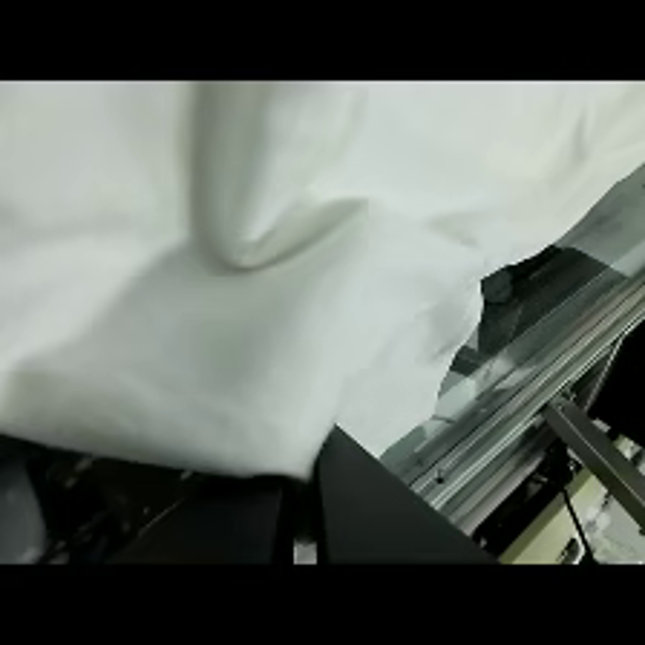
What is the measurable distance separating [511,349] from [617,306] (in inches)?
8.44

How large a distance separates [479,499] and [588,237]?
10.62 inches

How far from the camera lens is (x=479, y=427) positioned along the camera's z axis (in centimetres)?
52.4

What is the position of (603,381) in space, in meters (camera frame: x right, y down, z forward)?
(0.295, 0.047, 0.674)

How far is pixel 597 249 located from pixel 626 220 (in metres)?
0.04

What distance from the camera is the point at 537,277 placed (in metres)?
0.45

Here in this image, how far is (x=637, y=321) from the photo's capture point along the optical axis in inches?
24.77

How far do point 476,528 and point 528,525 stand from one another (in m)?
0.21

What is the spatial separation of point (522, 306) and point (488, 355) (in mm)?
41

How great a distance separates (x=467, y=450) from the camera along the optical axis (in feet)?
1.69

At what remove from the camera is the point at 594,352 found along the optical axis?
1.954 ft

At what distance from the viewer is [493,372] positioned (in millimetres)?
463

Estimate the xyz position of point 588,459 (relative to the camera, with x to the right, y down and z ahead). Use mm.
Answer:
(220, 96, 528)

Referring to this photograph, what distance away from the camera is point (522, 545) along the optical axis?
81.5cm

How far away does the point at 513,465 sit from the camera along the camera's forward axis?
2.181 feet

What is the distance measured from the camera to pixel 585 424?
0.55 m

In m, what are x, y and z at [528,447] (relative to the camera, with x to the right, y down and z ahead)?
(0.221, 0.112, 0.672)
